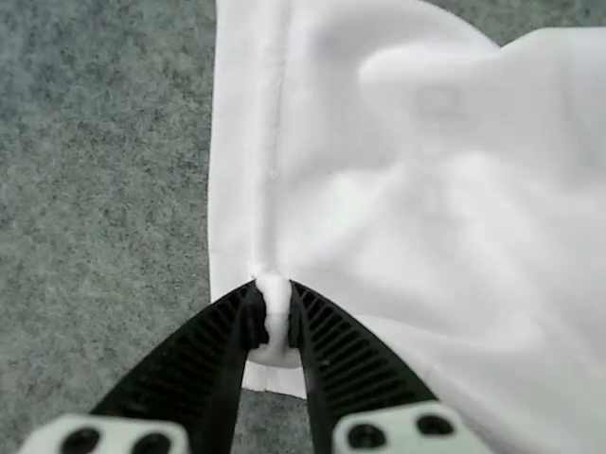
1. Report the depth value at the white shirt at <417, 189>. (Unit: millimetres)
Looks like 131 millimetres.
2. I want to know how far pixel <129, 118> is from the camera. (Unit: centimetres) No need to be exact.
Estimated at 16 centimetres.
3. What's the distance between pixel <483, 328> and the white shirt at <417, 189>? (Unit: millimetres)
That's roughly 45 millimetres.
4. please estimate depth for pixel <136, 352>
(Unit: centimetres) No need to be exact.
I'd estimate 15 centimetres.
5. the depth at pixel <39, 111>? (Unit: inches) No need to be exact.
Estimated at 7 inches.
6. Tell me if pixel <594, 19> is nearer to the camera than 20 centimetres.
yes
